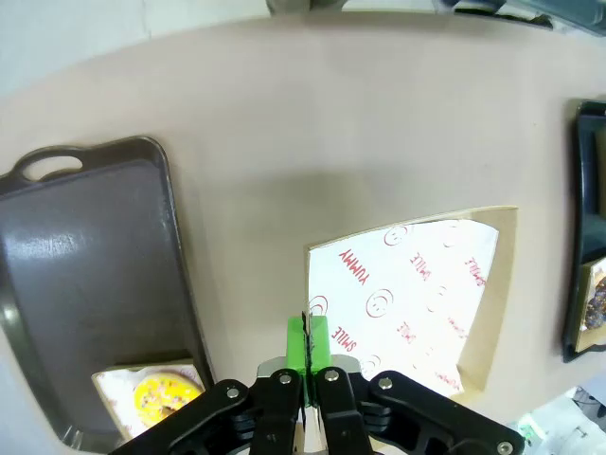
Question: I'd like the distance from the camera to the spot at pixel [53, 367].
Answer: ~34.3 cm

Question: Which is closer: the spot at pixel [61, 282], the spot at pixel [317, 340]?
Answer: the spot at pixel [317, 340]

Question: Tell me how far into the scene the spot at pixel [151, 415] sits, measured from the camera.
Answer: ~32.9 cm

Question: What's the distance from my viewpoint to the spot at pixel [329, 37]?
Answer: ~30.0 cm

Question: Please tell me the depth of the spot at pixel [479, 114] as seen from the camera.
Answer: ~32.7 cm

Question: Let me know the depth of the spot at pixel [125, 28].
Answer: ~28.2 cm

